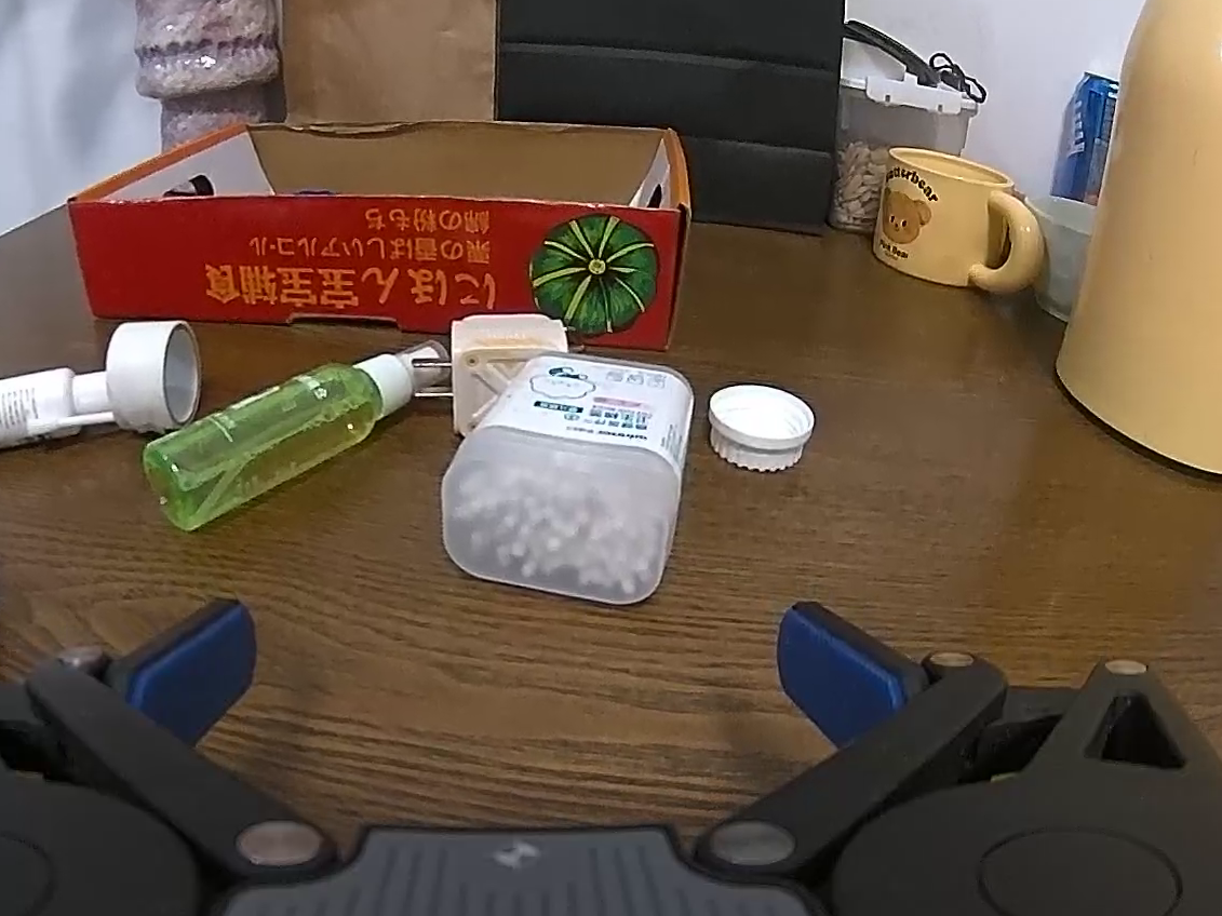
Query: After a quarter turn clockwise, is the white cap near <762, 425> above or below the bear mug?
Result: Above
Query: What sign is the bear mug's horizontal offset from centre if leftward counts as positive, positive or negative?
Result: Negative
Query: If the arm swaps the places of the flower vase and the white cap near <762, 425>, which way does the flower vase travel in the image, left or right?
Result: Right
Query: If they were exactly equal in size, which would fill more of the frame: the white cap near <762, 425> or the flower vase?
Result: The white cap
